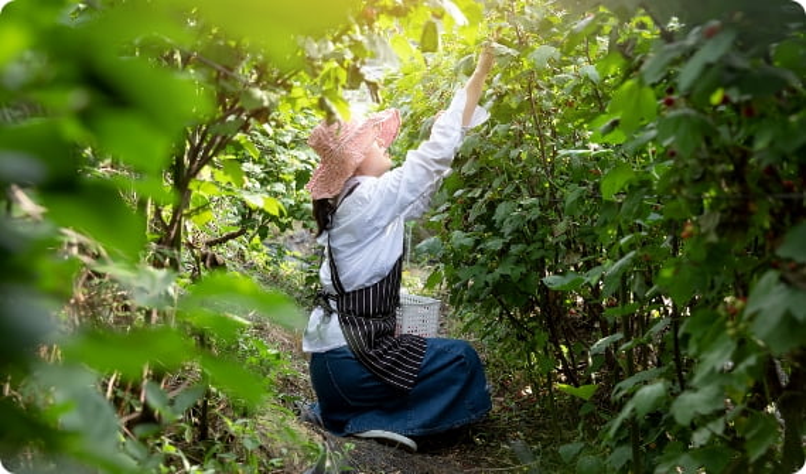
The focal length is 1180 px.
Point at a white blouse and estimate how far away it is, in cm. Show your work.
Pixel: (385, 217)
Edge pixels: (303, 350), (464, 89)
Apparent span = √((464 − 303)² + (350 − 89)²) = 307 px
Actual span ≈ 87.7 cm
Depth = focal length × actual span ÷ apparent span = 1180 × 87.7 ÷ 307 = 337.1 cm
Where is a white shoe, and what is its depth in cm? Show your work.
Pixel: (390, 439)
Edge pixels: (355, 433), (416, 446)
Apparent span = √((416 − 355)² + (446 − 433)²) = 62 px
Actual span ≈ 18.0 cm
Depth = focal length × actual span ÷ apparent span = 1180 × 18.0 ÷ 62 = 342.6 cm
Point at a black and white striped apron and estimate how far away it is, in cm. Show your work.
Pixel: (378, 327)
Edge pixels: (328, 239), (409, 389)
Apparent span = √((409 − 328)² + (389 − 239)²) = 170 px
Actual span ≈ 49.9 cm
Depth = focal length × actual span ÷ apparent span = 1180 × 49.9 ÷ 170 = 346.4 cm
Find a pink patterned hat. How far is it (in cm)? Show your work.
Pixel: (347, 149)
Edge pixels: (306, 186), (396, 109)
Apparent span = √((396 − 306)² + (186 − 109)²) = 118 px
Actual span ≈ 33.9 cm
Depth = focal length × actual span ÷ apparent span = 1180 × 33.9 ÷ 118 = 339.0 cm
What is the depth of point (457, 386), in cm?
353.0
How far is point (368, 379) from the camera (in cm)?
346.8
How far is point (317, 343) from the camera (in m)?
3.504
